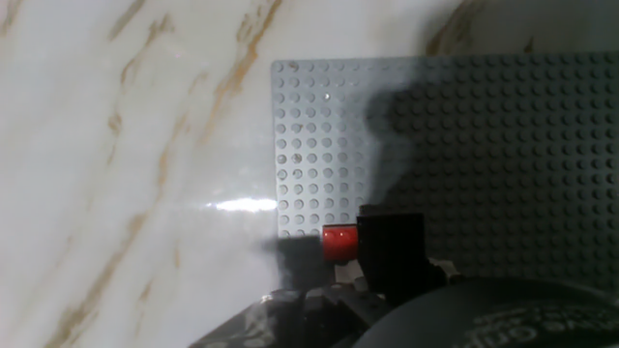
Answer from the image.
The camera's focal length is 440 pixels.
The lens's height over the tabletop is 23 centimetres.
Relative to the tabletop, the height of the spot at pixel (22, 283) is 0 centimetres.
